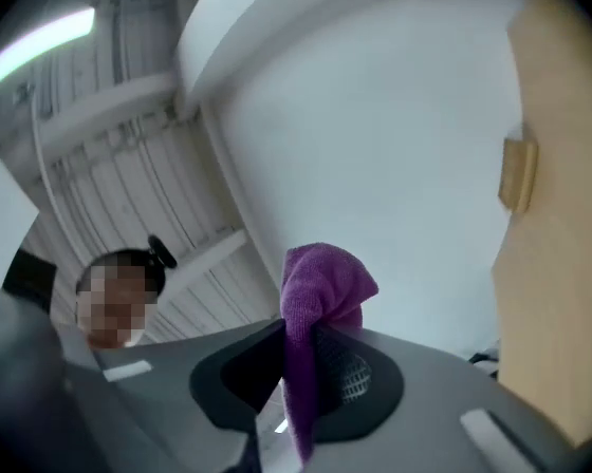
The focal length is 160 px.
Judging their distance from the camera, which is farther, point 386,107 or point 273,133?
point 273,133

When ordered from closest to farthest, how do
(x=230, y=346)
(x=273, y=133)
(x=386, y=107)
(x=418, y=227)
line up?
1. (x=230, y=346)
2. (x=386, y=107)
3. (x=418, y=227)
4. (x=273, y=133)

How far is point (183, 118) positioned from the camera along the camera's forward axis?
1.06m

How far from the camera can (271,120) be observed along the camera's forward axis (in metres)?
0.80

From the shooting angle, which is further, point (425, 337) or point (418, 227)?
point (425, 337)

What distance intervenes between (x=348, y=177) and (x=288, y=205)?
491 millimetres

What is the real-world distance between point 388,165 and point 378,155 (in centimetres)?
5.5

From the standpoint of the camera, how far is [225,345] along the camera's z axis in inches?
2.50

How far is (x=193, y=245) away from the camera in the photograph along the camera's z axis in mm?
1418

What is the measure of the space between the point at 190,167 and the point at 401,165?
1.61m

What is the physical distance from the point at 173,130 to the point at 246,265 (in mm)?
1589

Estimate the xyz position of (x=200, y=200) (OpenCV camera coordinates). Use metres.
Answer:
(-0.915, -0.351, 1.399)

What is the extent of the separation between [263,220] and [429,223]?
119.8 centimetres

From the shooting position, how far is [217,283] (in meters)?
1.62

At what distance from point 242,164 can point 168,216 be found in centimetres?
81.5

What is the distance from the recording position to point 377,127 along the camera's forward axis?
0.51 metres

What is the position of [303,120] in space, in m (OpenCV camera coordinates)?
(0.034, -0.565, 0.687)

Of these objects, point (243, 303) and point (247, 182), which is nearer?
point (247, 182)

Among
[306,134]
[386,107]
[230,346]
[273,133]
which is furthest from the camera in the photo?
[273,133]

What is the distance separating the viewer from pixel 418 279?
2.384 ft

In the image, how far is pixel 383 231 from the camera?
0.74 meters

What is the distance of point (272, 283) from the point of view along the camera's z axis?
2.06 metres

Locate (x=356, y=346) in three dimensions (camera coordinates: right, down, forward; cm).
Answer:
(2.9, 5.3, 6.4)
